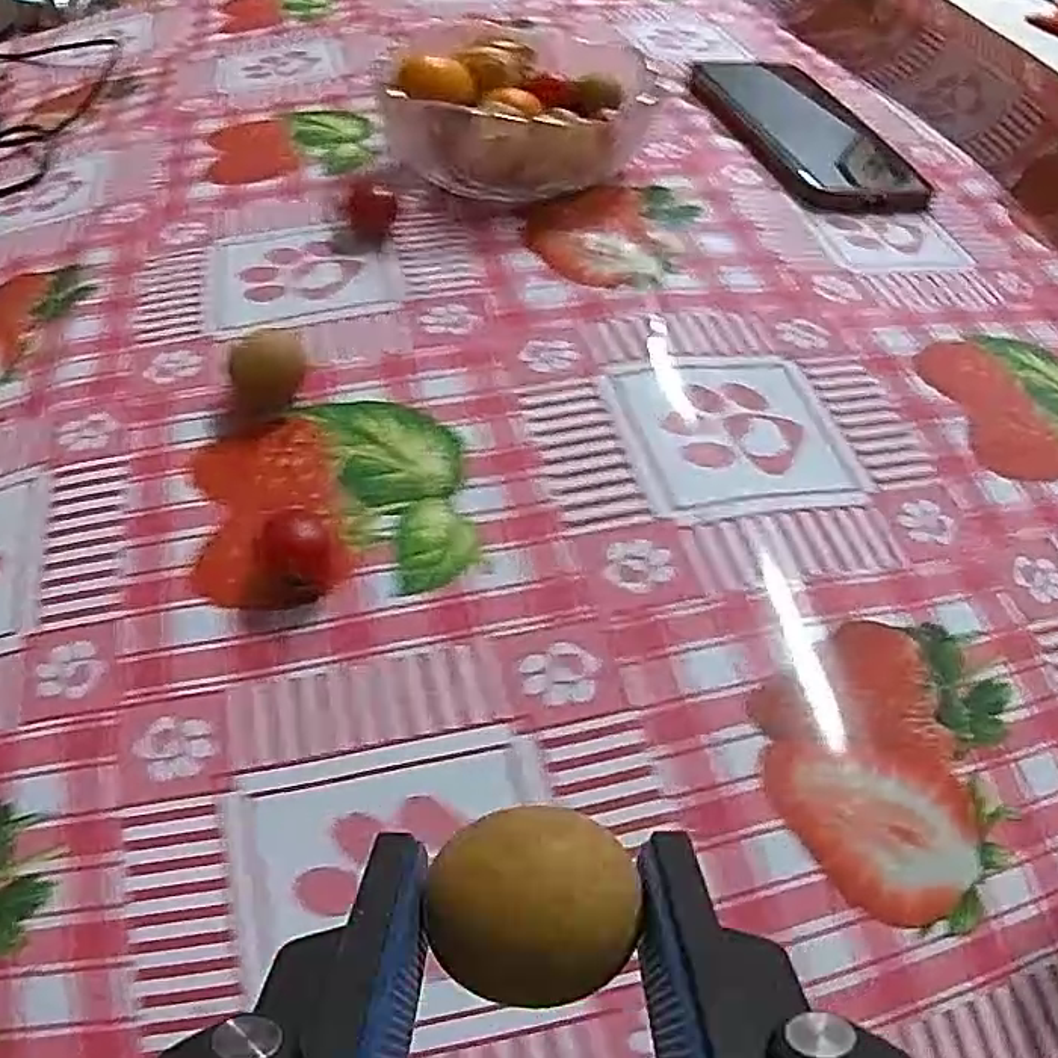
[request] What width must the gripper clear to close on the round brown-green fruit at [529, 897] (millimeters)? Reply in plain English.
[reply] The span of the round brown-green fruit at [529, 897] from edge to edge is 25 millimetres.
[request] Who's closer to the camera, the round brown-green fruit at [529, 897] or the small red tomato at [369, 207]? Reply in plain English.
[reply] Comparing how far the round brown-green fruit at [529, 897] and the small red tomato at [369, 207] are from the camera, the nearer is the round brown-green fruit.
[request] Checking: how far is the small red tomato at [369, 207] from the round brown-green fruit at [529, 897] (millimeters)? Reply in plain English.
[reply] The actual distance between the small red tomato at [369, 207] and the round brown-green fruit at [529, 897] is close to 311 millimetres.
